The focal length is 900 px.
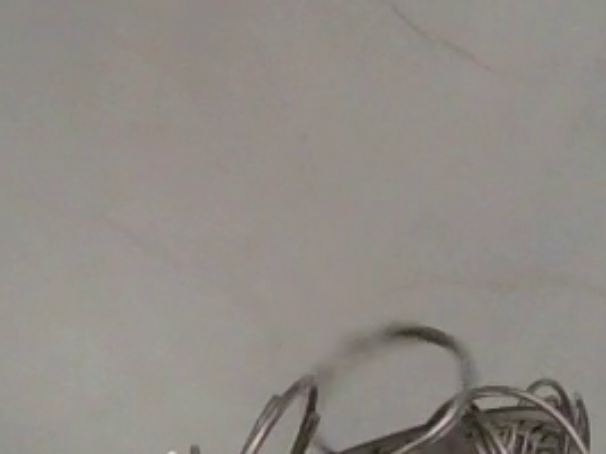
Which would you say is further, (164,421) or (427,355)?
(427,355)

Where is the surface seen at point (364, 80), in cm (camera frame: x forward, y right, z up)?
(36.4, 2.4, 5.9)

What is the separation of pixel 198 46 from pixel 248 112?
0.139 ft

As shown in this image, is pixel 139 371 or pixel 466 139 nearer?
pixel 139 371

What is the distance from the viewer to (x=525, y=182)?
1.109 feet

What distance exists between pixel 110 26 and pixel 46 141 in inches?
2.74

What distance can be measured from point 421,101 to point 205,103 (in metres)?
0.09

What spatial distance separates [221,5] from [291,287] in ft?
0.48

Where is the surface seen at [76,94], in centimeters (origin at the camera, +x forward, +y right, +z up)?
(34.3, -8.9, 5.2)

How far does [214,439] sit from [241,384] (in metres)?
0.02

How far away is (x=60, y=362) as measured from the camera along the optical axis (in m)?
0.27

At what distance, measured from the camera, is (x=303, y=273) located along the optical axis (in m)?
0.30

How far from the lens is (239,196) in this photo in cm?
32.0

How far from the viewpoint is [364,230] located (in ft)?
1.04

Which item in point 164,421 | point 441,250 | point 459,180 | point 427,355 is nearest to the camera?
point 164,421

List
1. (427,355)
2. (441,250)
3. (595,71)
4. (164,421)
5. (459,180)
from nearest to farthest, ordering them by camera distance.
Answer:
(164,421)
(427,355)
(441,250)
(459,180)
(595,71)

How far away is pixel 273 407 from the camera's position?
0.26 metres

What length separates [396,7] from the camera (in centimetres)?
39.3

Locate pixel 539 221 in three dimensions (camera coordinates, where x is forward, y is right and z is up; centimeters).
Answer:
(32.7, 8.3, 0.2)

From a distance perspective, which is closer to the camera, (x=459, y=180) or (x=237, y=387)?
(x=237, y=387)

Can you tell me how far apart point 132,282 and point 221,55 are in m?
0.12

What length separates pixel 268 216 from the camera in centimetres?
31.6

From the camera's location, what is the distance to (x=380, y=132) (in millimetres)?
347
